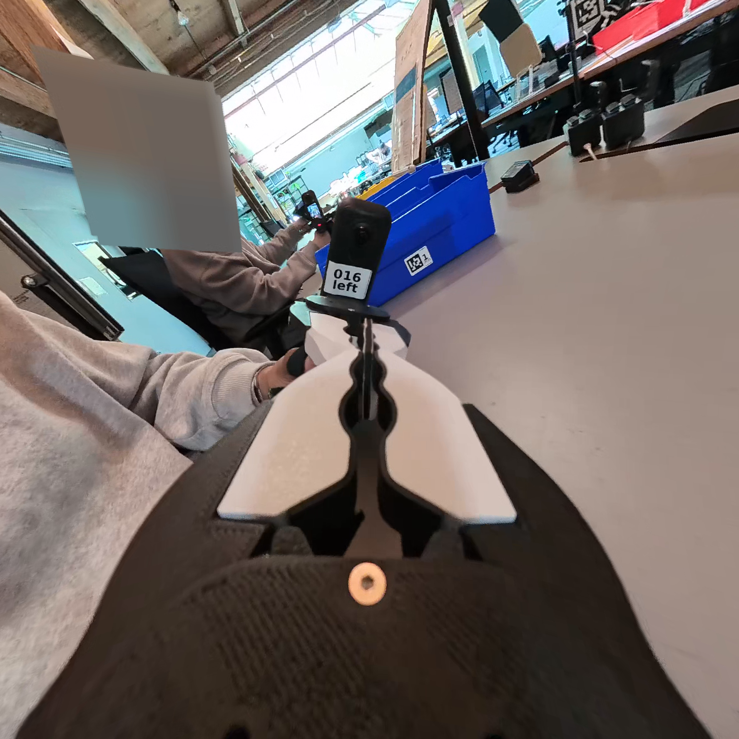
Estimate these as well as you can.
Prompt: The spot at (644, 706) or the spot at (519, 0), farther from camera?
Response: spot at (519, 0)

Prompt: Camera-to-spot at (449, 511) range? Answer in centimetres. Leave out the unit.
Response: 6.6

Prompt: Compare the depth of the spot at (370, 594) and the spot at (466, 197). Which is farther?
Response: spot at (466, 197)

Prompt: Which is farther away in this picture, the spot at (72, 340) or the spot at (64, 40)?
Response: spot at (64, 40)

